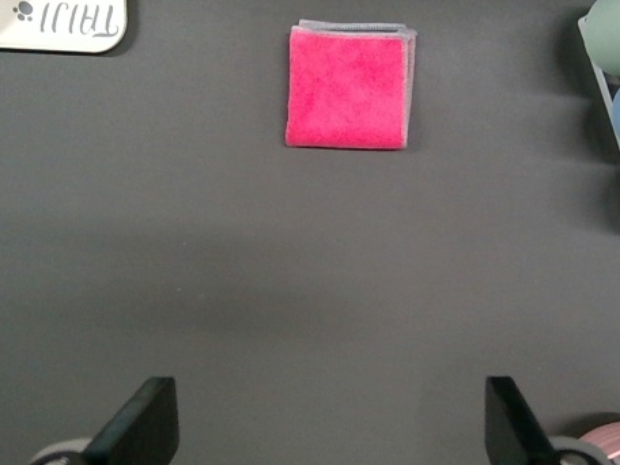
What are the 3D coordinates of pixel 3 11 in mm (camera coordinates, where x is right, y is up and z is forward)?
(-307, 223, 544)

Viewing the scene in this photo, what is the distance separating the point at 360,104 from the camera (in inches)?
19.91

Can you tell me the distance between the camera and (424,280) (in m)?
0.561

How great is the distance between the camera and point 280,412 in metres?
0.617

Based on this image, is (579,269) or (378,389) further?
(378,389)

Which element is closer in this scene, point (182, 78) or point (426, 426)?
point (182, 78)

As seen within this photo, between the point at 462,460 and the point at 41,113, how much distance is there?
1.973 feet

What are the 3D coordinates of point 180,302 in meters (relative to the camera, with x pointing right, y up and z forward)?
(-0.142, -0.077, 0.600)

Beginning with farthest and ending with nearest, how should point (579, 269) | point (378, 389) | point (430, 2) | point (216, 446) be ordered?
point (216, 446) > point (378, 389) > point (579, 269) > point (430, 2)

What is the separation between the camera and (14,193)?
23.33 inches

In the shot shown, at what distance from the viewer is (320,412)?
2.005ft

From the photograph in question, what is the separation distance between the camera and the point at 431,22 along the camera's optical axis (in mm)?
500

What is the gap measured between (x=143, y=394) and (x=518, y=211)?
473 millimetres

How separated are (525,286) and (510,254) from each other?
0.128 ft

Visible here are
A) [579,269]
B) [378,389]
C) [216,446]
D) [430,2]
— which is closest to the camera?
[430,2]

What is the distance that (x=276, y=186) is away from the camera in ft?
1.826

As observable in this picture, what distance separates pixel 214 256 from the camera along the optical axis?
0.583m

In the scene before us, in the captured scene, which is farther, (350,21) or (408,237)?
(408,237)

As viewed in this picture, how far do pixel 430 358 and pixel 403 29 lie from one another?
1.150ft

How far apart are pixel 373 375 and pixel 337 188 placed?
21.6 centimetres

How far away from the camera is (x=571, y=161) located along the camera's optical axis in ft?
1.685

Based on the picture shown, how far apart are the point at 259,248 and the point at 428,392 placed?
9.83 inches

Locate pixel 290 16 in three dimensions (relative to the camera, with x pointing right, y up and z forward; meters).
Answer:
(-0.019, 0.214, 0.515)
